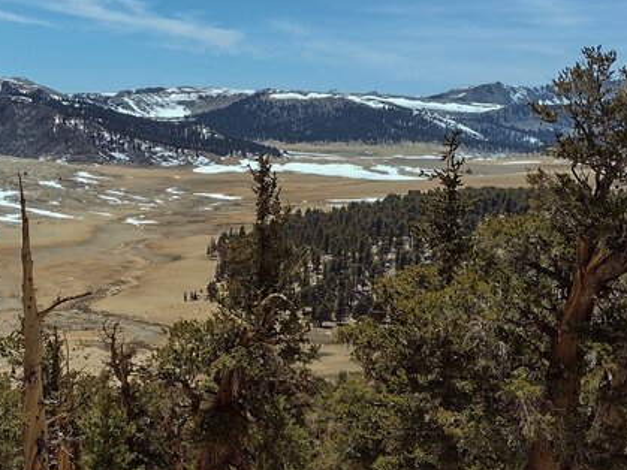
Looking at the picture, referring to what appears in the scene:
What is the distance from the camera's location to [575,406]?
12.5 m

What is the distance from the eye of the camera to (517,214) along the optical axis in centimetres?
1284

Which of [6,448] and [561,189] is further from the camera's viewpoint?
[6,448]

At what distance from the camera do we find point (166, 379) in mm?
14484

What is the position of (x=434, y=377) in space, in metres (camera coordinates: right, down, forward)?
(2.31, 2.72, 16.34)

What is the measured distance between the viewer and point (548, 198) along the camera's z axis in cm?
1193

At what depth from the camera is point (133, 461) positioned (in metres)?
17.3

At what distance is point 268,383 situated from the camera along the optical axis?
14634mm

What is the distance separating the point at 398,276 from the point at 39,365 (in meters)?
10.4

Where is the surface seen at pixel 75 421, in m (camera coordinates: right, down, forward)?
(-4.80, 3.76, 17.19)

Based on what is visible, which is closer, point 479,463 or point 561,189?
point 561,189

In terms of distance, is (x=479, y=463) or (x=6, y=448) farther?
(x=6, y=448)

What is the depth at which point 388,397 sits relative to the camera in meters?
16.3

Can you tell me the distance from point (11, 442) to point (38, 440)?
370 inches

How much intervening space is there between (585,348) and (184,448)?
726 cm

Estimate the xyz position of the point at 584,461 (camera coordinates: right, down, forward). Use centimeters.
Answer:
(375, 314, 1192)

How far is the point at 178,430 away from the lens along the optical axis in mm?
15334

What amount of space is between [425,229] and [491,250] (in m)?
9.46

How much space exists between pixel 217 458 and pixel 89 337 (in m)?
51.6

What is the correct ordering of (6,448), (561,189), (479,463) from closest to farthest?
(561,189)
(479,463)
(6,448)

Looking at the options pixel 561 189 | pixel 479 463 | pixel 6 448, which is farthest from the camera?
pixel 6 448

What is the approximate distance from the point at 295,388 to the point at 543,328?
4491mm

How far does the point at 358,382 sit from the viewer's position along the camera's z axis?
65.7 ft
